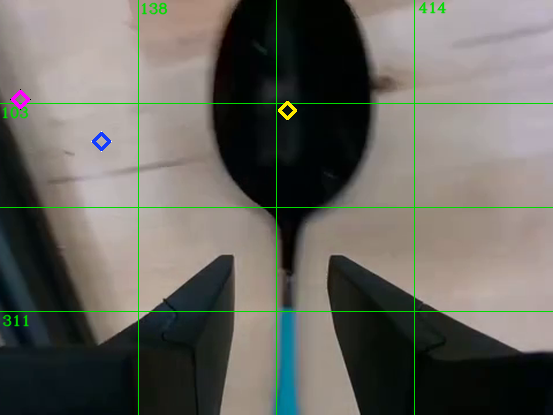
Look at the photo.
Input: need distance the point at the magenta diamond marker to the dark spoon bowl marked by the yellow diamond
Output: approximately 87 millimeters
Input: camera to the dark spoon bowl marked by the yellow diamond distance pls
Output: approximately 105 millimeters
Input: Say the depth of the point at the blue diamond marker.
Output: approximately 117 millimeters
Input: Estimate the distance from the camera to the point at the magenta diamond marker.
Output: approximately 115 millimeters
